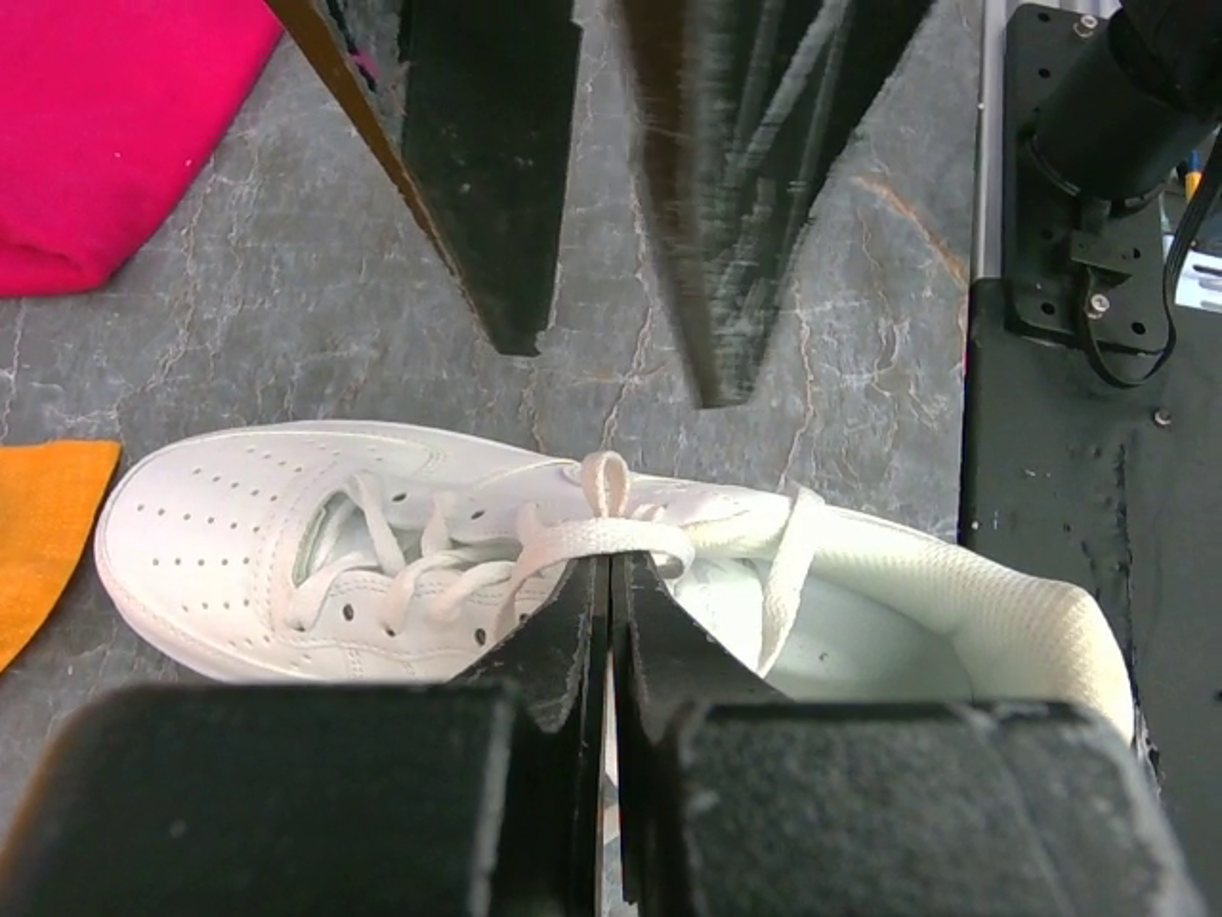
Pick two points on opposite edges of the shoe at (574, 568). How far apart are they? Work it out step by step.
Real size ≈ 26.3 cm
Edge pixels: (96, 537), (1094, 603)
Apparent size = sqrt((1094 - 96)^2 + (603 - 537)^2) = 1000 px
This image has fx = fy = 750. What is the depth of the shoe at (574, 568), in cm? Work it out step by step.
Distance from the camera = focal length * real size / apparent size = 750 * 26.3 / 1000 = 19.7 cm
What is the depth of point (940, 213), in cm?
34.7
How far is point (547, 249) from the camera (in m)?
0.149
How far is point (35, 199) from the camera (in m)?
0.285
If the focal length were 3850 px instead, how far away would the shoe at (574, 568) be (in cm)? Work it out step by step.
Distance from the camera = focal length * real size / apparent size = 3850 * 26.3 / 1000 = 101.3 cm
